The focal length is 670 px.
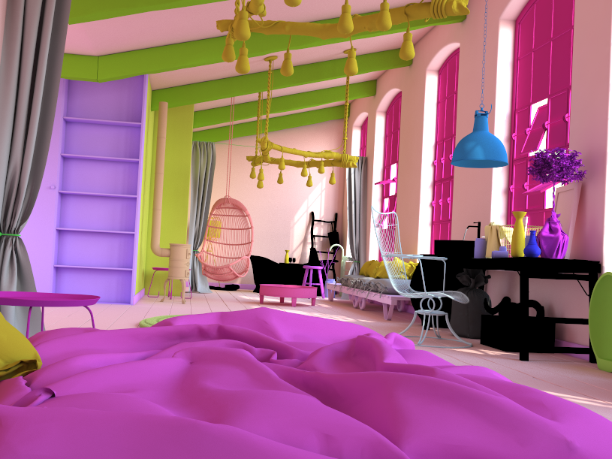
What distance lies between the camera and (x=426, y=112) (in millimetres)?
9868

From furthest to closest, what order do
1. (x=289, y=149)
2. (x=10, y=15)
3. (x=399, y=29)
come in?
(x=289, y=149)
(x=399, y=29)
(x=10, y=15)

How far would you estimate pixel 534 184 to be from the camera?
6981 mm

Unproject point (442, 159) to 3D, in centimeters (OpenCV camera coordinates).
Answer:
(193, -99, 952)

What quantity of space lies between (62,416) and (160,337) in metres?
1.05

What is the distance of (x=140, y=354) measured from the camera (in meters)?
1.97

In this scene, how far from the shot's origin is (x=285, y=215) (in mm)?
14342

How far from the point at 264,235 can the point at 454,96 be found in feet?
19.9

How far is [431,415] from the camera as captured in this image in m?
1.38

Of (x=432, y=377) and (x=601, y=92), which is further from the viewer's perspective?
(x=601, y=92)

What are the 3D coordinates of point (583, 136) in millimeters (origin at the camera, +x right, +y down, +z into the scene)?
(2387, -802, 5843)

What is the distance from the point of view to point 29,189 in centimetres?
401

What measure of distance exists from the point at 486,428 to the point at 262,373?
567mm

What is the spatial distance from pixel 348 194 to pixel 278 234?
89.9 inches

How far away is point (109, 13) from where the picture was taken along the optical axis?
19.0ft

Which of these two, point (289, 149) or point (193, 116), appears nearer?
point (289, 149)

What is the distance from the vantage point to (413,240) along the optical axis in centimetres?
996

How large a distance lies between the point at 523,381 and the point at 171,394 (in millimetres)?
3250

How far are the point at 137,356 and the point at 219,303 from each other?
25.2ft

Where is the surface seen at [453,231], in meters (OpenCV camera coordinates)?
(1.87, 0.03, 8.49)

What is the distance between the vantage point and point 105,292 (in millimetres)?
8603

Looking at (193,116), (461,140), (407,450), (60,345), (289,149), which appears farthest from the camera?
(193,116)

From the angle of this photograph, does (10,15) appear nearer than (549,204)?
Yes
